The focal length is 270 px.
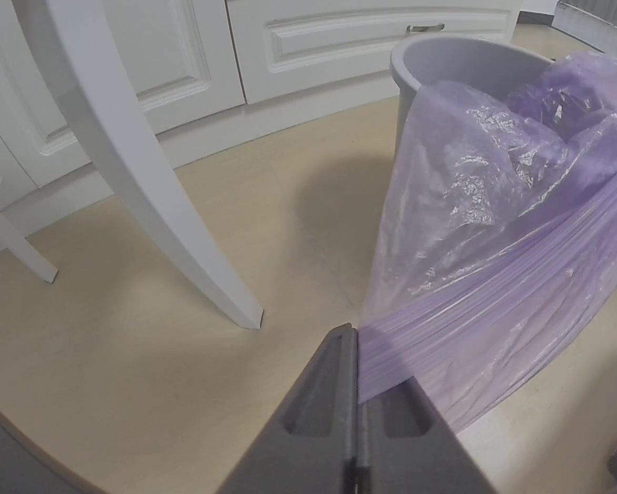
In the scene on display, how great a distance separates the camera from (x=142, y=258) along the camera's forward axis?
38.9 cm

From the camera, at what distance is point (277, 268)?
14.22 inches

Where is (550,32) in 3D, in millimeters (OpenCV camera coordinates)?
(1618, -1393, 1007)

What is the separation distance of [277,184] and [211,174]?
0.130 m

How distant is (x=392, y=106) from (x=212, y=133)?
15.43 inches

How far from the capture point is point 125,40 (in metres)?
0.274

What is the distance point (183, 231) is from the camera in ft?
0.548

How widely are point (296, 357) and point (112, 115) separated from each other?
10.89 inches

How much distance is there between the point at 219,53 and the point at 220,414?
1.549 feet

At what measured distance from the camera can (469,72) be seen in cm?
22.0

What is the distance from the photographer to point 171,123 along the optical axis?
0.408 m

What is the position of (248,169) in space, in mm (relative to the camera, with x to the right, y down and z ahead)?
(-109, -134, 470)

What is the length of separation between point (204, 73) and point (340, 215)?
0.308 m

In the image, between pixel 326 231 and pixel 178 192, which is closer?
pixel 178 192

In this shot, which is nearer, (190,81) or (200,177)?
(190,81)

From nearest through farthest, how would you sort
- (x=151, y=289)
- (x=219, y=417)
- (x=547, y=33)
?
(x=219, y=417) < (x=151, y=289) < (x=547, y=33)

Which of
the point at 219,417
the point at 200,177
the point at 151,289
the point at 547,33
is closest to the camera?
the point at 219,417

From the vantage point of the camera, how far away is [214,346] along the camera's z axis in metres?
0.314

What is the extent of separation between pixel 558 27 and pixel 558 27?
10 millimetres

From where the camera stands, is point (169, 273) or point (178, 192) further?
point (169, 273)

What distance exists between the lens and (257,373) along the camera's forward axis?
0.295m

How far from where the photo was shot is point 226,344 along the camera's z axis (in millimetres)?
315

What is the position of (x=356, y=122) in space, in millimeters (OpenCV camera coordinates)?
(96, -254, 515)
